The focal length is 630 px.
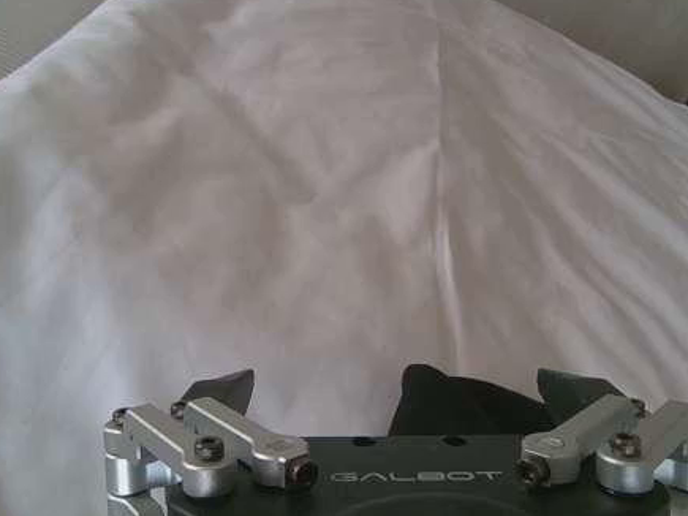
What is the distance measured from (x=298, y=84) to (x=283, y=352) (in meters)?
0.30

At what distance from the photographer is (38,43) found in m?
0.73

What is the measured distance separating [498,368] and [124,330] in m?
0.19

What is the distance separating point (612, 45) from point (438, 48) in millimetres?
2818

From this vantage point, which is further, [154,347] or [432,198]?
[432,198]

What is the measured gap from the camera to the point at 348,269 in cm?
34.6

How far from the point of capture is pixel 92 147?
0.34 meters

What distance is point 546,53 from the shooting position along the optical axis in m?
0.98

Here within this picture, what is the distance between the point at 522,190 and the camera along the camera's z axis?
53.2 centimetres

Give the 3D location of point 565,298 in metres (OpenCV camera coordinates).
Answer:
(0.154, 0.028, 0.430)

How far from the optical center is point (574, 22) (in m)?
3.06

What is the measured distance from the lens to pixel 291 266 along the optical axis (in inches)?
13.04

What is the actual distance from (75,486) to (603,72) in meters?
1.10

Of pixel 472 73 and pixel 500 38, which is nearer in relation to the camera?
pixel 472 73

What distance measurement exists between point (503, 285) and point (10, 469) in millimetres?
292

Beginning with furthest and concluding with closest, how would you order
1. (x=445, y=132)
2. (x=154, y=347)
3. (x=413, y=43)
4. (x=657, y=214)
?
1. (x=413, y=43)
2. (x=657, y=214)
3. (x=445, y=132)
4. (x=154, y=347)

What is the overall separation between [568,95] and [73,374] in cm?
75.8

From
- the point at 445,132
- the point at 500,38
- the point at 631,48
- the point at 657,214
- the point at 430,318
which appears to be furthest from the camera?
the point at 631,48

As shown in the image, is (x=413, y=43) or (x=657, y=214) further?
(x=413, y=43)

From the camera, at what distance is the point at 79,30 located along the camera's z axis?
1.531ft

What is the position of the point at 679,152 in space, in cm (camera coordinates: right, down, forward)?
(46.9, -14.7, 85.0)

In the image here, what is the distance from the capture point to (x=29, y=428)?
8.63 inches

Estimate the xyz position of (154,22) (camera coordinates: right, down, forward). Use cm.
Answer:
(-15.6, -19.4, 51.2)
